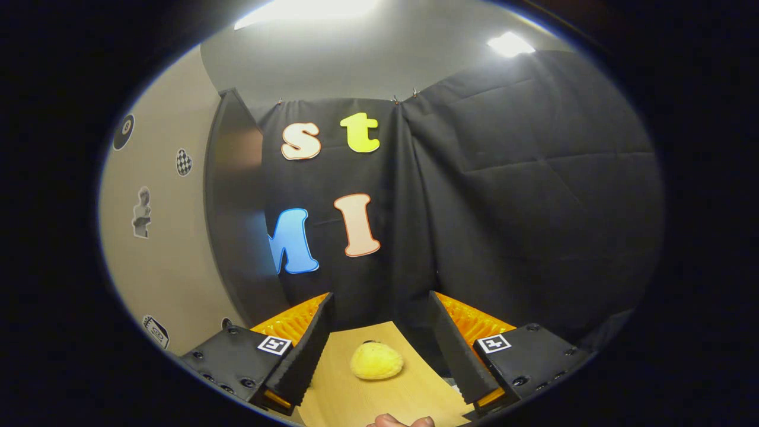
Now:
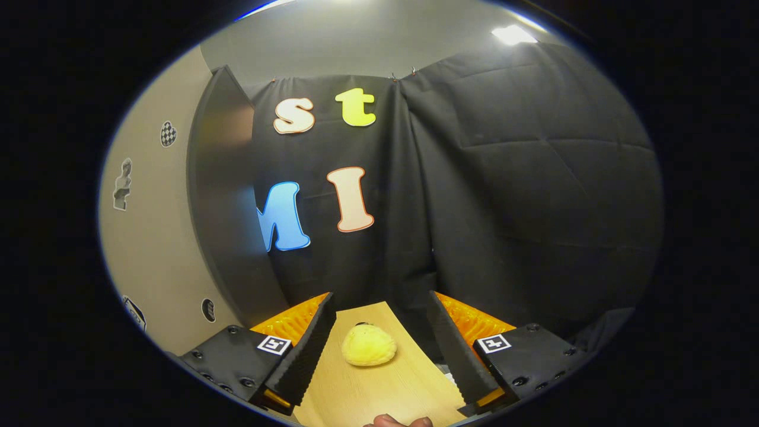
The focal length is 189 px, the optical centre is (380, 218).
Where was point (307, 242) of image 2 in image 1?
[316, 266]
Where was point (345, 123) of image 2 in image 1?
[350, 149]
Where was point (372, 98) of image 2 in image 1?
[376, 123]
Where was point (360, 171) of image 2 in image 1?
[366, 197]
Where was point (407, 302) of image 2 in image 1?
[413, 321]
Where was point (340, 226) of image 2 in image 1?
[348, 251]
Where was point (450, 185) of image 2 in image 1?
[453, 210]
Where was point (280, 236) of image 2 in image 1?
[290, 260]
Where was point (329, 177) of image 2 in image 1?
[337, 203]
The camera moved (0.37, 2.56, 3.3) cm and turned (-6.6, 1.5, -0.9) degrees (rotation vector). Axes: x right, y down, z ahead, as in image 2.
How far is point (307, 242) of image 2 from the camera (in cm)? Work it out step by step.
Same point in image 1: (316, 266)
Lens distortion: too large to triangulate
Depth ≈ 75.2 cm
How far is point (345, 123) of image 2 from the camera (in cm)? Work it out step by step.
Same point in image 1: (350, 149)
Lens distortion: too large to triangulate
Depth ≈ 80.8 cm
